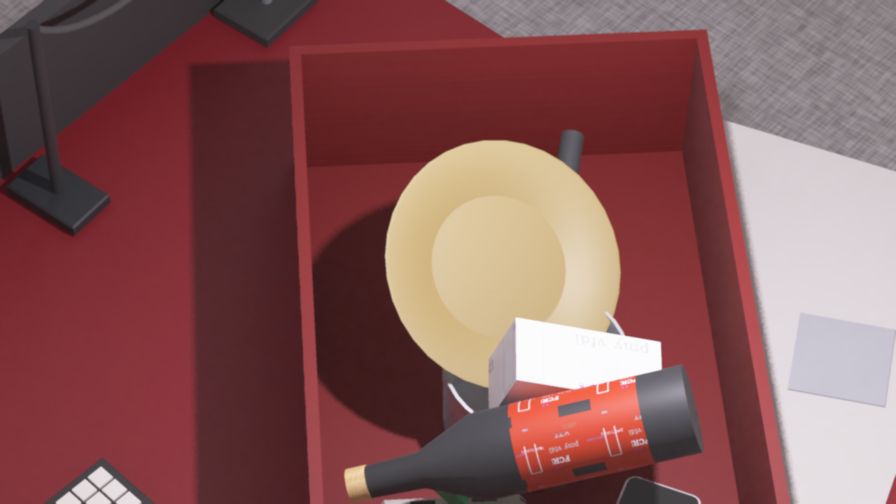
viewer distance to the plate @ (498, 252): 245cm
the bottle @ (547, 441) depth estimate: 225cm
depth reading for the tile @ (841, 360): 256cm
